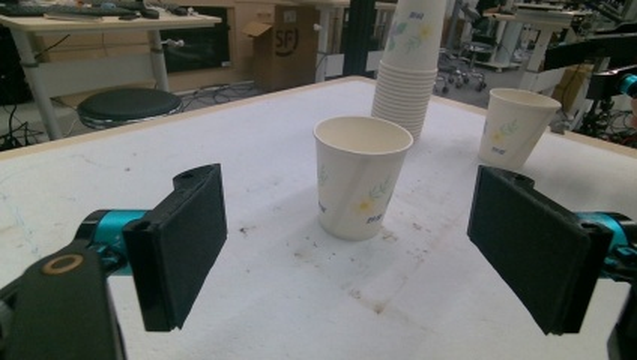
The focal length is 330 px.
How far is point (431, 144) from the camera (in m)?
0.439
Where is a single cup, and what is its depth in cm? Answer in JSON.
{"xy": [361, 176], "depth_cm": 22.2}
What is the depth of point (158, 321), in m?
0.072
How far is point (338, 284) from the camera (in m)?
0.220
